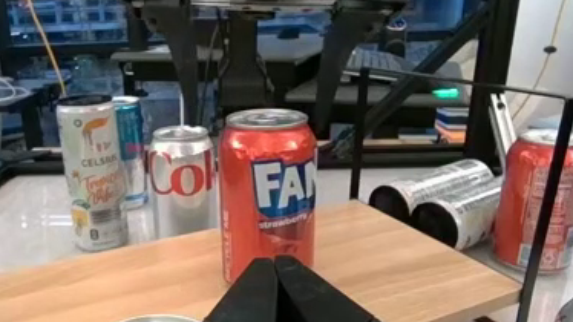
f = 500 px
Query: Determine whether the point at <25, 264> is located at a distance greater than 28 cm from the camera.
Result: yes
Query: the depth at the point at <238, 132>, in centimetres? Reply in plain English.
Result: The camera sees the point at <238, 132> at a depth of 32.9 cm.
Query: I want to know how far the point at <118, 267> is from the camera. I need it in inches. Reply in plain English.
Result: From where the picture was taken, the point at <118, 267> is about 14.9 in away.
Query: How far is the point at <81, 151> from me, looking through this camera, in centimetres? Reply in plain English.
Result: From the lens, the point at <81, 151> is about 46.7 cm away.
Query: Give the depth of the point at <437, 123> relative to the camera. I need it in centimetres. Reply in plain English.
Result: The camera sees the point at <437, 123> at a depth of 94.4 cm.
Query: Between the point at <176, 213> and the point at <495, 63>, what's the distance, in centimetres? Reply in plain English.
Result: Straight-line distance, the point at <176, 213> to the point at <495, 63>: 53.2 cm.
